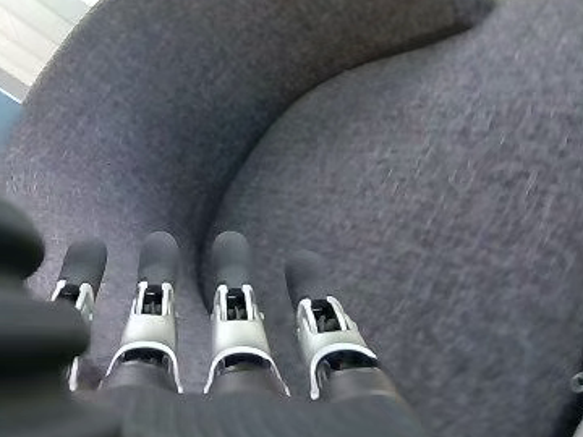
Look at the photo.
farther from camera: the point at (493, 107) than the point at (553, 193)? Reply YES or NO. YES
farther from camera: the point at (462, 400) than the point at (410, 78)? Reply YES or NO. NO
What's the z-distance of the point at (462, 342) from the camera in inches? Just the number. 18
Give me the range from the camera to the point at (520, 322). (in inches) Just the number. 17
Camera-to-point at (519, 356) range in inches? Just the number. 17
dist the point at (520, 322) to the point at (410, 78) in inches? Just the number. 13
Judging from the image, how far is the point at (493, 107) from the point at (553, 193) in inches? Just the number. 5
